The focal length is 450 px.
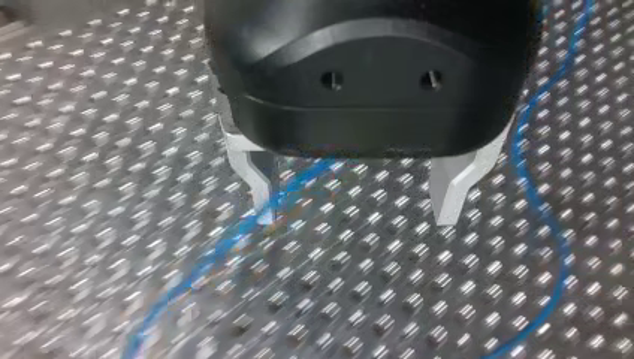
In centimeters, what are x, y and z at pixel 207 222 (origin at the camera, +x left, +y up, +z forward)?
(6.4, -1.6, 25.4)

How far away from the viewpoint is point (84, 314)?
22.6cm

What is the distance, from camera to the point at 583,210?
0.276m

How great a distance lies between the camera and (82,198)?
0.254 metres

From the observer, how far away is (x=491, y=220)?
0.268m

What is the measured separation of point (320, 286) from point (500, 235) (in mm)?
109

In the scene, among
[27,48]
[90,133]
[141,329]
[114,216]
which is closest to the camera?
[141,329]

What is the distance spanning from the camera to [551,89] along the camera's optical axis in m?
0.316

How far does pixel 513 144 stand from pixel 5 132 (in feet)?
1.021

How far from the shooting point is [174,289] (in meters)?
0.235

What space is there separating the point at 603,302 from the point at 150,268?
0.246 meters

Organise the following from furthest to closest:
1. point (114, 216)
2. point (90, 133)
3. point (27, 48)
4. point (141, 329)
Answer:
1. point (27, 48)
2. point (90, 133)
3. point (114, 216)
4. point (141, 329)

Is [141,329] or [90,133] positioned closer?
[141,329]

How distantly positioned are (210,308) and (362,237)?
91 millimetres

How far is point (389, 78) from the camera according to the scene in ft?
0.255

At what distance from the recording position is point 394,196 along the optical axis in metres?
0.270

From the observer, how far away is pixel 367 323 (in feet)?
0.773

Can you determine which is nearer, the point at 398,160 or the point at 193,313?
the point at 193,313

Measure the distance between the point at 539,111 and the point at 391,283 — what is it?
0.531 feet

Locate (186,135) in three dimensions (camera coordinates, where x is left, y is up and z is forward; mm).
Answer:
(83, 36, 277)

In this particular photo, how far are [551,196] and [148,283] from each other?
0.237 meters

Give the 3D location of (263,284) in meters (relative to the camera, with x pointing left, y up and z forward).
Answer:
(0.031, -0.048, 0.240)

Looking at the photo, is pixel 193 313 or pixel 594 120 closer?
pixel 193 313
